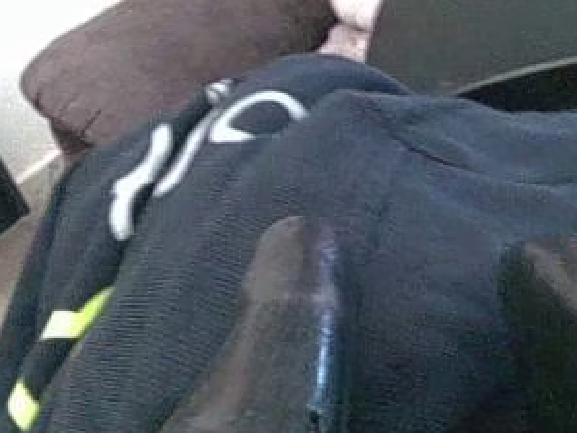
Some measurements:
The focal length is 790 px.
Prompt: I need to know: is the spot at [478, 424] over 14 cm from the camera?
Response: No.

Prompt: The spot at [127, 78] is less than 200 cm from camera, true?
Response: Yes.

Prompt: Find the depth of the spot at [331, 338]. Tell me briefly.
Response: The spot at [331, 338] is at a depth of 7.2 cm.

